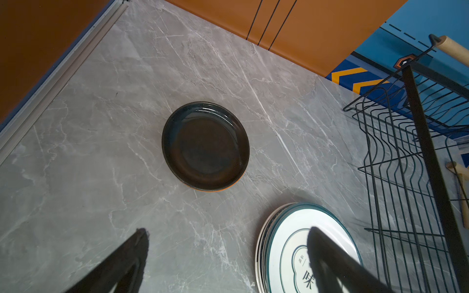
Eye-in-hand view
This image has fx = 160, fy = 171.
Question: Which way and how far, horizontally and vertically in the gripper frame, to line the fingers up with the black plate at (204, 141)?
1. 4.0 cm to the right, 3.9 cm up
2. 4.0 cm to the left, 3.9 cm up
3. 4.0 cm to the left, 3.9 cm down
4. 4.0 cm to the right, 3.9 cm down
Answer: 3

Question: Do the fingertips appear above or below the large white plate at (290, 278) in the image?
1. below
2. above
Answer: 2

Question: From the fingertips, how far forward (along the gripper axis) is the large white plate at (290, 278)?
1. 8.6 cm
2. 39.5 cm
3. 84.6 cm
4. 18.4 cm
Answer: 1

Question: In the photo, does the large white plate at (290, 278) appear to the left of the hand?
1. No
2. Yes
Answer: 1

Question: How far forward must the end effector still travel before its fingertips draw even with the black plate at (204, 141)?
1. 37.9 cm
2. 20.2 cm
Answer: 2

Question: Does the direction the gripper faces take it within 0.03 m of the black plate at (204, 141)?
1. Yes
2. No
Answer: 2

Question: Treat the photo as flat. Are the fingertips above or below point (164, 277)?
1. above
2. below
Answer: 1

